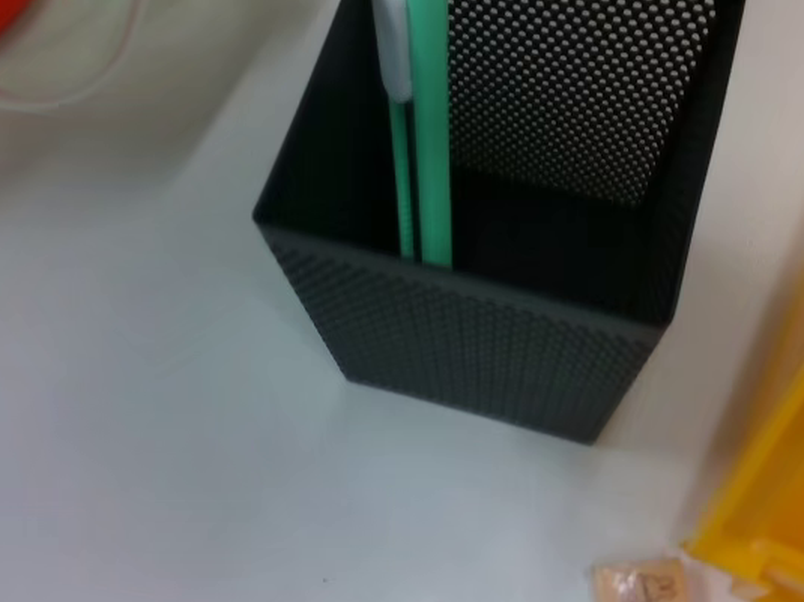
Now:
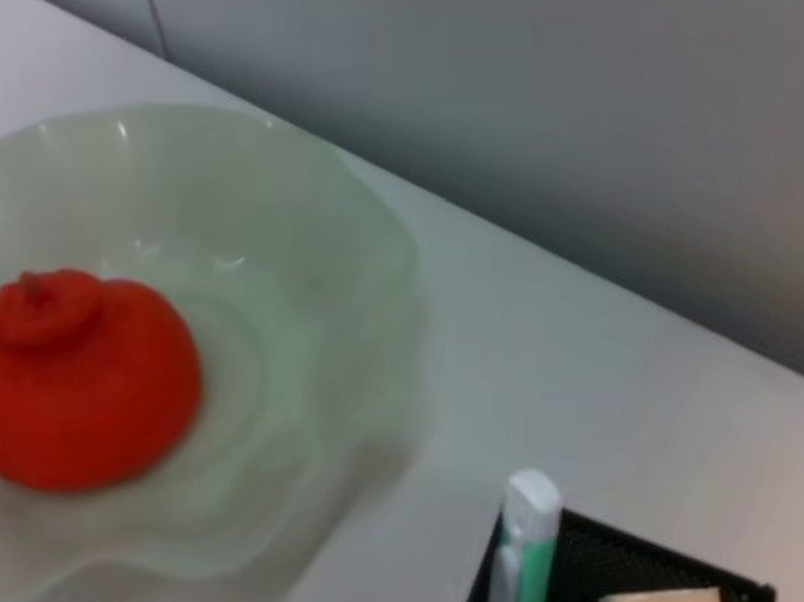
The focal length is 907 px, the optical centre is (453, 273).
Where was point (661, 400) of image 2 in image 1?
out of view
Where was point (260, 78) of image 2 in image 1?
out of view
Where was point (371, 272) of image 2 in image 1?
out of view
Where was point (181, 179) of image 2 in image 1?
out of view
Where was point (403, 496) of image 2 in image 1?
[312, 42]
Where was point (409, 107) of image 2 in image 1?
out of view
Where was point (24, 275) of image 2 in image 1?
out of view
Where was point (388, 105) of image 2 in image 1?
out of view
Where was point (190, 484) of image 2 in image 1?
[52, 54]
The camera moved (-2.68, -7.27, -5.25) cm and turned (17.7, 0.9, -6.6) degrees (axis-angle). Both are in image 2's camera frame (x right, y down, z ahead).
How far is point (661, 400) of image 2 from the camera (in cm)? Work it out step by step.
In image 1: out of view, so can't triangulate
Depth by eye ≈ 38.0 cm
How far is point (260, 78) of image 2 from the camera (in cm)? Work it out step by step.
In image 1: out of view, so can't triangulate
Depth by eye ≈ 49.0 cm
